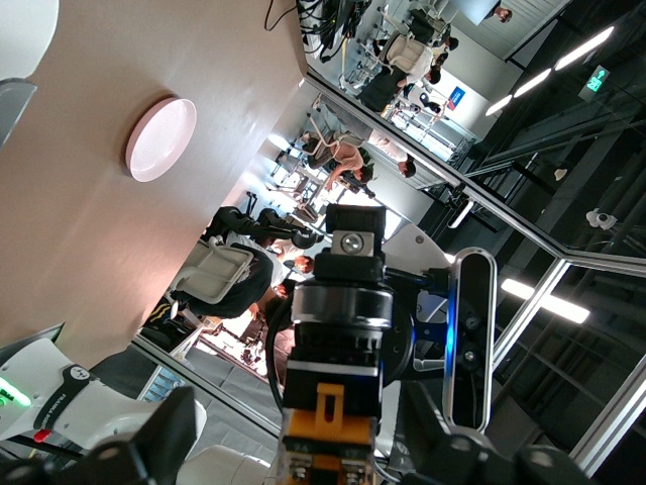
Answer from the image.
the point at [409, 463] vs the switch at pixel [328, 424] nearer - the switch at pixel [328, 424]
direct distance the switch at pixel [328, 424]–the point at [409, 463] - 178 millimetres
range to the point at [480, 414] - 253 millimetres
